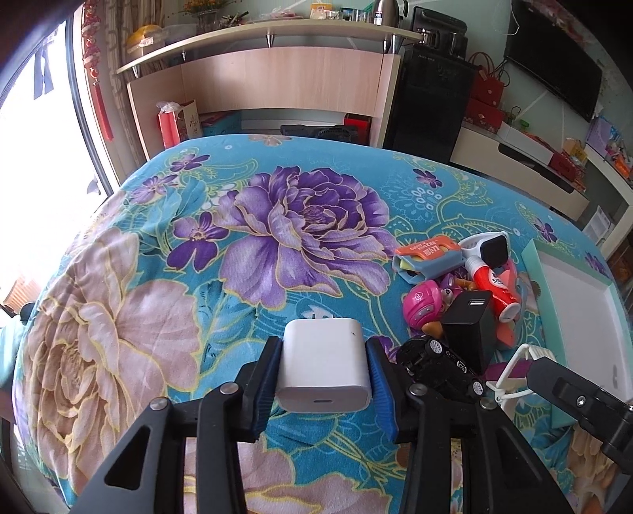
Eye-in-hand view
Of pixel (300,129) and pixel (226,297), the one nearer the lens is pixel (226,297).
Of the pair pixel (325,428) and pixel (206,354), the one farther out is pixel (206,354).
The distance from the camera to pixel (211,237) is 21.6 cm.
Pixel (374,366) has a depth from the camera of 9.8 cm.
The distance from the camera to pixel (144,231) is 20.3 cm.
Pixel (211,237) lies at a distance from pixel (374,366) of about 19.1 cm.
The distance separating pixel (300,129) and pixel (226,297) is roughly 116.8 cm.
